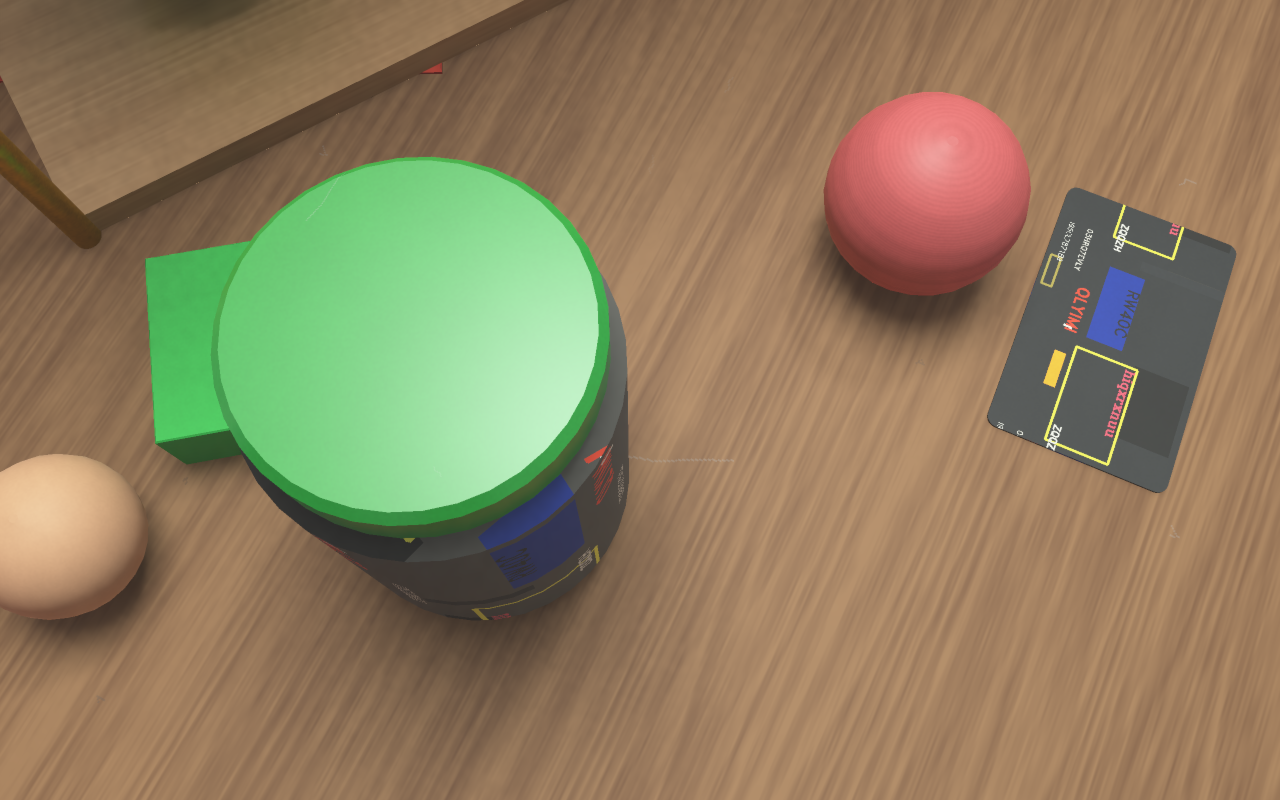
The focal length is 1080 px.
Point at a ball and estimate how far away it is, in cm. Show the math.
Location: (67, 536)
Opposite edges: (74, 455), (74, 615)
Span in pixels = 615 − 455 = 160 px
True span ≈ 4.0 cm
Depth = focal length × true span / span in pixels = 1080 × 4.0 / 160 = 27.0 cm
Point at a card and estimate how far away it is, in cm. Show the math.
Location: (1114, 339)
Opposite edges: (1026, 307), (1201, 370)
Span in pixels = √((1201 − 1026)² + (370 − 307)²) = 186 px
True span ≈ 5.4 cm
Depth = focal length × true span / span in pixels = 1080 × 5.4 / 186 = 31.4 cm
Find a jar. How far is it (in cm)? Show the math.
Location: (431, 383)
Opposite edges: (324, 543), (559, 211)
Span in pixels = √((559 − 324)² + (543 − 211)²) = 407 px
True span ≈ 7.8 cm
Depth = focal length × true span / span in pixels = 1080 × 7.8 / 407 = 20.7 cm
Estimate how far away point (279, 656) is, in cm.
29.3
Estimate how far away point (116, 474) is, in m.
0.28
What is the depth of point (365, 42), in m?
0.34
